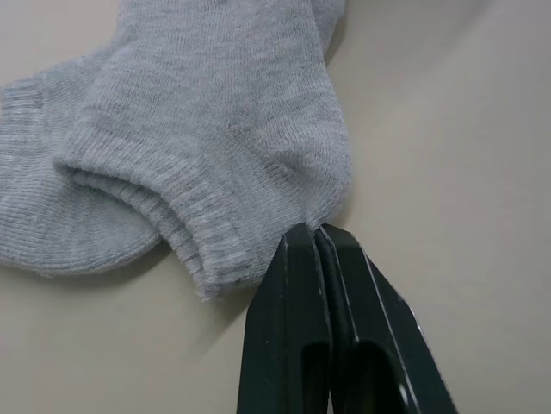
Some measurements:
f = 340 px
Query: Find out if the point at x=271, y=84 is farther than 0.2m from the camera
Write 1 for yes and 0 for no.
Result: 0
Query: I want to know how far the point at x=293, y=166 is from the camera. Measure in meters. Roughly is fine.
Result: Around 0.10m
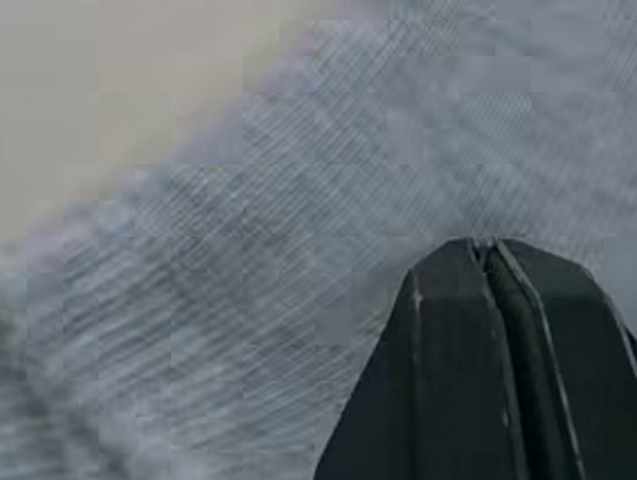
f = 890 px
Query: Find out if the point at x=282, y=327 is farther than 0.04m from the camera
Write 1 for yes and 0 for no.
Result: 1
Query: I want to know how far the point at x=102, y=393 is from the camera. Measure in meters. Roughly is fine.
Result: Around 0.08m
